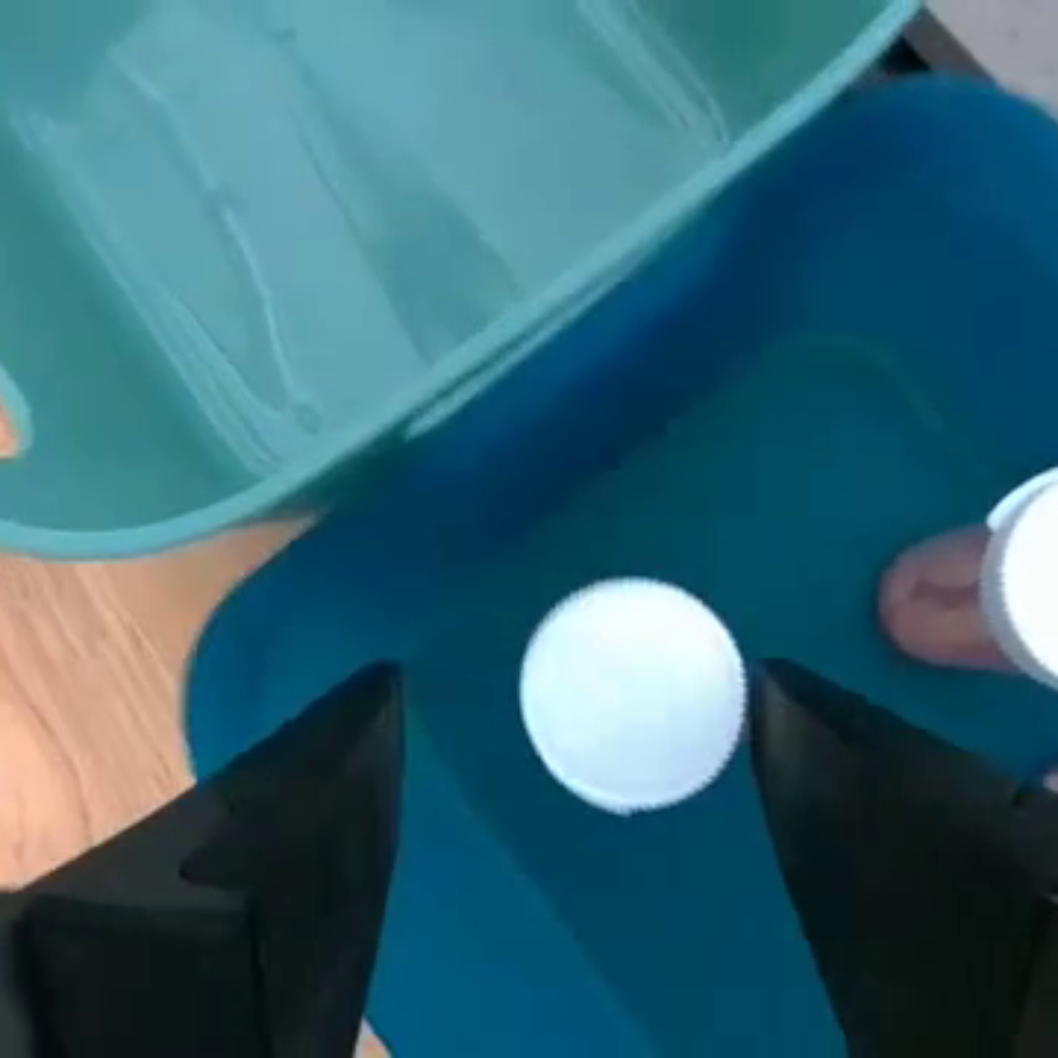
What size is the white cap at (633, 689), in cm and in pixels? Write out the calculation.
Actual size ≈ 2.4 cm
Endpoints: (633, 580), (633, 809)
Apparent size = 809 - 580 = 229 px
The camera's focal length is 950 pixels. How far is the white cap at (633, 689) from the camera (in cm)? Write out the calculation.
Depth = focal length · actual size / apparent size = 950 · 2.4 / 229 = 10.0 cm
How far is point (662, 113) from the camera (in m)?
0.177
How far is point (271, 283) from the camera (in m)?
0.186
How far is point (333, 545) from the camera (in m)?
0.124
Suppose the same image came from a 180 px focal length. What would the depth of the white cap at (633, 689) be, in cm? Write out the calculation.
Depth = focal length · actual size / apparent size = 180 · 2.4 / 229 = 1.9 cm
